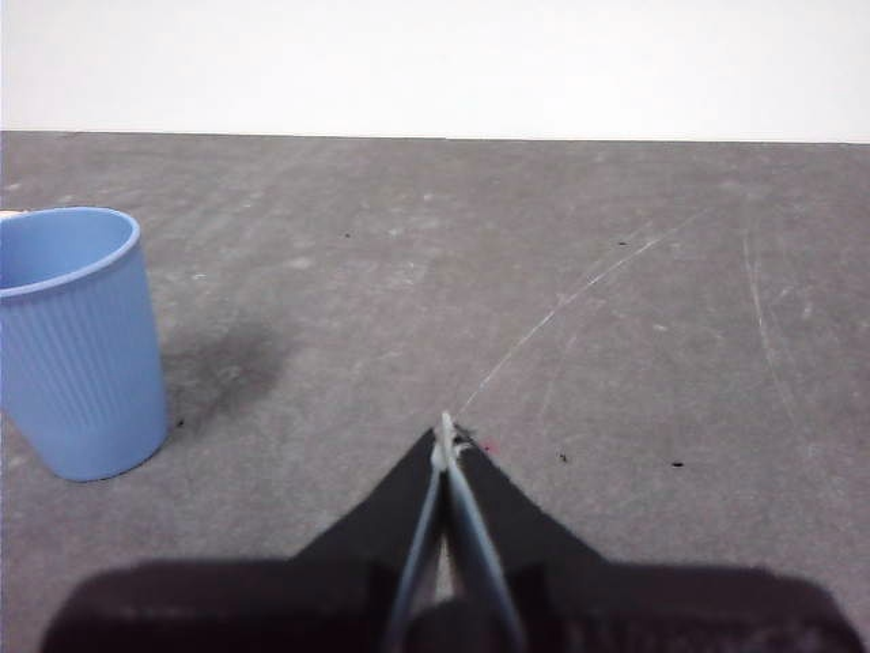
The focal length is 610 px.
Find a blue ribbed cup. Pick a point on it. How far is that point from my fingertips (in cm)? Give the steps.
Where the fingertips would meet: pixel (445, 443), depth ≈ 13.4 cm
Blue ribbed cup: pixel (83, 393), depth ≈ 25.4 cm
Ahead = object depth − fingertip depth = 25.4 − 13.4 = 12.0 cm
Right of the fingertips ≈ -14.9 cm
Down from the fingertips ≈ 0.3 cm
Straight-line distance = √(ahead² + right² + down²) = √(12.0² + (-14.9)² + 0.3²) = 19.1 cm
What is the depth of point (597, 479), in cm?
27.8
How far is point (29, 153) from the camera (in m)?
0.71
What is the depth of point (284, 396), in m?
0.33
